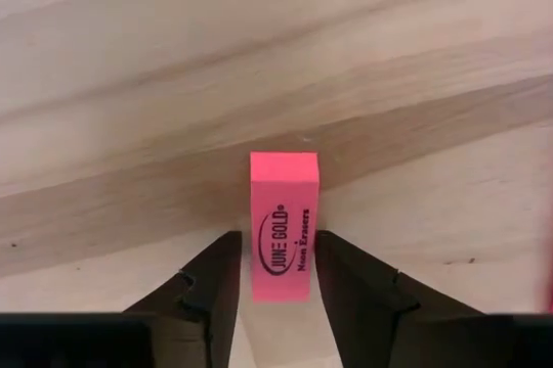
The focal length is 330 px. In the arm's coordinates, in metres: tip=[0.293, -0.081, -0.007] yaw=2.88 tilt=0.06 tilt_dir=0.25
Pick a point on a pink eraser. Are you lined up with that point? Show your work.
Pink eraser: at (283, 227)
Going straight down, the gripper lands at: (282, 242)
Offset right in the image: about 0.000 m
Offset up in the image: about 0.009 m
Image right, in the arm's axes = (cos(yaw), sin(yaw)) = (cos(2.88), sin(2.88)) = (-0.966, 0.259)
Image up, in the arm's axes = (-sin(yaw), cos(yaw)) = (-0.259, -0.966)
Move = offset right * image right + offset up * image up = 0.000 * (-0.966, 0.259) + 0.009 * (-0.259, -0.966) = (-0.002, -0.009) m
Goal = tip + move = (0.293, -0.081) + (-0.002, -0.009) = (0.291, -0.090) m
Length of the move = sqrt((-0.002)^2 + (-0.009)^2) = 0.009 m
Lined up (within 0.02 m)? 0.009 < 0.02, so yes
